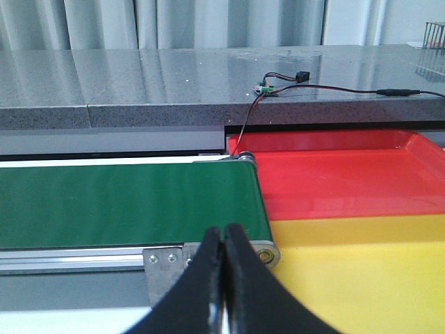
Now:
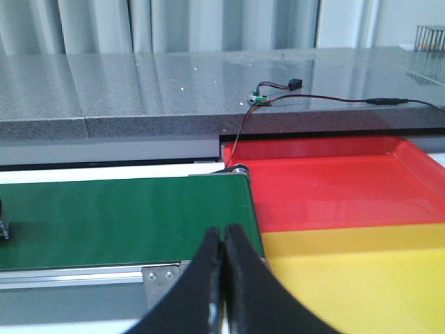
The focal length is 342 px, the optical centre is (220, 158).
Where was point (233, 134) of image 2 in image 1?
[238, 125]
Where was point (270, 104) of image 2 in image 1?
[277, 95]
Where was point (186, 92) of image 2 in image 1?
[191, 83]
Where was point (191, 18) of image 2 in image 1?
[197, 15]
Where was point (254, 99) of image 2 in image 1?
[260, 90]
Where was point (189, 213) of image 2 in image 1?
[193, 197]
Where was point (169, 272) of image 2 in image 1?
[171, 255]
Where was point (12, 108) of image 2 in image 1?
[14, 97]
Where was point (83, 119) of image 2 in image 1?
[86, 107]
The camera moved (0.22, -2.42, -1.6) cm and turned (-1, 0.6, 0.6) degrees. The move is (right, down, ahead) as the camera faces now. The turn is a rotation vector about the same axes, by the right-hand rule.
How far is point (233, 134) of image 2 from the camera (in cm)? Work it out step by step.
Match in image 1: (238, 125)
Lens distortion: small
With the camera's turn undone = (238, 125) rotated by (1, -0.6, -0.6) degrees = (234, 119)
Shift in y = 119 - 134 = -15 px
Pixels from centre = 119 - 158 = -39 px
Depth = (focal length · move down - pixels from centre · move ahead) / shift = (342 · (-2.42) - (-39) · (-1.6)) / (-15) = (-827.64 - 62.4) / (-15) = -890.04 / (-15) = 59.3 cm
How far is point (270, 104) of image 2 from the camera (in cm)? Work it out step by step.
Match in image 1: (277, 95)
Lens distortion: small
With the camera's turn undone = (277, 95) rotated by (1, -0.6, -0.6) degrees = (273, 88)
Shift in y = 88 - 104 = -16 px
Pixels from centre = 88 - 158 = -70 px
Depth = (focal length · move down - pixels from centre · move ahead) / shift = (342 · (-2.42) - (-70) · (-1.6)) / (-16) = (-827.64 - 112) / (-16) = -939.64 / (-16) = 58.7 cm
